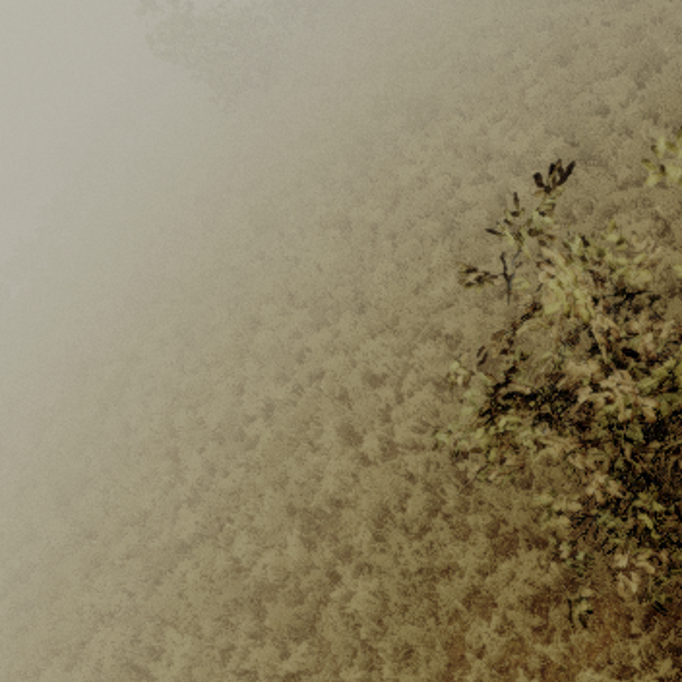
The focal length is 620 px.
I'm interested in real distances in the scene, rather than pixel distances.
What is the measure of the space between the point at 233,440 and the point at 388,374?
3.44m

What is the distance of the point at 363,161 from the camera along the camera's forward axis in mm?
16849

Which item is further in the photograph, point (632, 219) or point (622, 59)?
point (622, 59)

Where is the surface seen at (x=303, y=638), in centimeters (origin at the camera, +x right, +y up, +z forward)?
(-47, -422, 914)

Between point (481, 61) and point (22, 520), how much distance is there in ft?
55.2

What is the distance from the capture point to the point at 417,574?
8.00 m

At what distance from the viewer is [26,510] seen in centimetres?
1683

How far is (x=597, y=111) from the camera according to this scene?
1207 cm

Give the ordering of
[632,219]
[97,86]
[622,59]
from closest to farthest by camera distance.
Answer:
[632,219] < [622,59] < [97,86]

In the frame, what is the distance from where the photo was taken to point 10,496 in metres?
18.3

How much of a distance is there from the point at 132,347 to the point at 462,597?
1369cm

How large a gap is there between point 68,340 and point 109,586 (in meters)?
12.8

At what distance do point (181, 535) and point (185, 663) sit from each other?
247 centimetres

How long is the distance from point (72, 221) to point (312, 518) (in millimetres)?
30602

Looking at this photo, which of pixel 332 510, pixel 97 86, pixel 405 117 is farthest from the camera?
pixel 97 86

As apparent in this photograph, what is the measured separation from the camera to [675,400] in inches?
124

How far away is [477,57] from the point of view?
16623 mm

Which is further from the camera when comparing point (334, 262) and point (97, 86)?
point (97, 86)

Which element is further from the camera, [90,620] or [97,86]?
[97,86]

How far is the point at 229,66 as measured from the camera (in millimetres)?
26505

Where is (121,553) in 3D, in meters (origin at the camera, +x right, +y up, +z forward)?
(-4.07, -4.02, 12.67)
